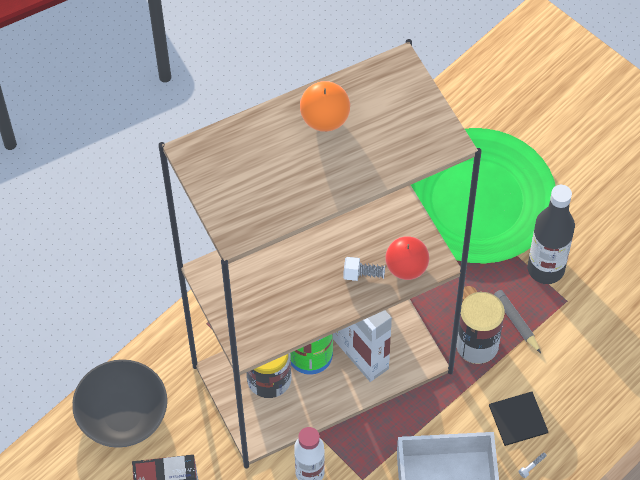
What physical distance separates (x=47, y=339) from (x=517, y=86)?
1.273 metres

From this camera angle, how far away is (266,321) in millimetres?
2562

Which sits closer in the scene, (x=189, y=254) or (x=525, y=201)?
(x=525, y=201)

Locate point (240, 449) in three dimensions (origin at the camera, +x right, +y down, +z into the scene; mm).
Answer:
(-119, 314, 2811)

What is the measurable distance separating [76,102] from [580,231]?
1.564m

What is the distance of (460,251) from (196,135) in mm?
753

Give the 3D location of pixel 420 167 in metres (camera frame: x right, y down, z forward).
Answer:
(0.124, -0.089, 2.311)

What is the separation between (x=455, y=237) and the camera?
2992 millimetres

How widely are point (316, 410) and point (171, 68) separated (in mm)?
1579

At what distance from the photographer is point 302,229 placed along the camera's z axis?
7.465 feet

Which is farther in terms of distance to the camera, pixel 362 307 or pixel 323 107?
pixel 362 307

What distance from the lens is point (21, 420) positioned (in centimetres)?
382.2

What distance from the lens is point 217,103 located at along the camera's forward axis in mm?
4196

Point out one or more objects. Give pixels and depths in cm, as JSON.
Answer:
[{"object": "bowl", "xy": [119, 403], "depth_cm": 285.8}, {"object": "bolt", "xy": [358, 269], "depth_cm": 257.3}]

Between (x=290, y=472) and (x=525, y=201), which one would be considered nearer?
(x=290, y=472)

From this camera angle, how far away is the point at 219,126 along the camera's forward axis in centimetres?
234.2

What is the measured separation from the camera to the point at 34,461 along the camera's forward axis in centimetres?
281.7

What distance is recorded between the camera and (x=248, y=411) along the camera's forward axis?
2.841 m
